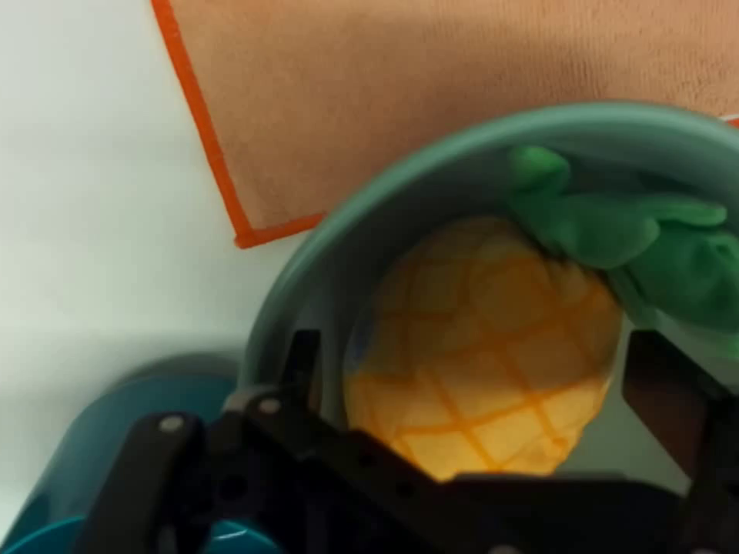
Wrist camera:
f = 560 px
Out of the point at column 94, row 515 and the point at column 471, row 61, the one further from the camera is the point at column 471, row 61.
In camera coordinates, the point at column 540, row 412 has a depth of 146 millimetres.
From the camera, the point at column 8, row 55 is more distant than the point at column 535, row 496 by 89 millimetres.
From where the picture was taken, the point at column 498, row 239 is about 161 millimetres away.
